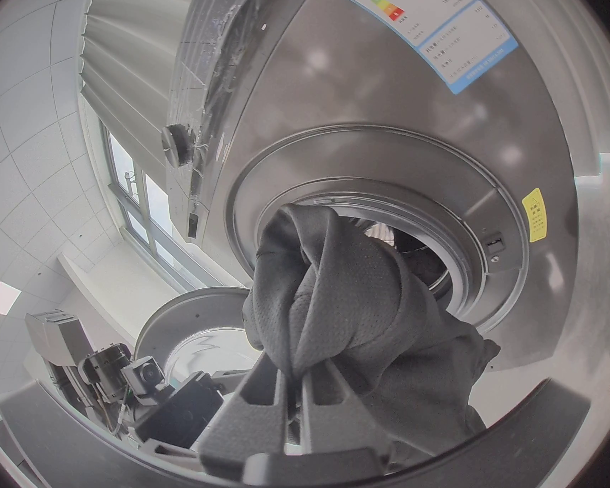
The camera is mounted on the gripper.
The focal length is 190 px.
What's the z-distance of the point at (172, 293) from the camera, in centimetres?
281.8
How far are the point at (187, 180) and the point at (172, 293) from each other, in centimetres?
353.8
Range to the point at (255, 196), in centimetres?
22.5
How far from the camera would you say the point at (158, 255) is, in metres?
2.775
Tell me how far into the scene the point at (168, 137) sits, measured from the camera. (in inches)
7.0
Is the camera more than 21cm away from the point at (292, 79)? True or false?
false
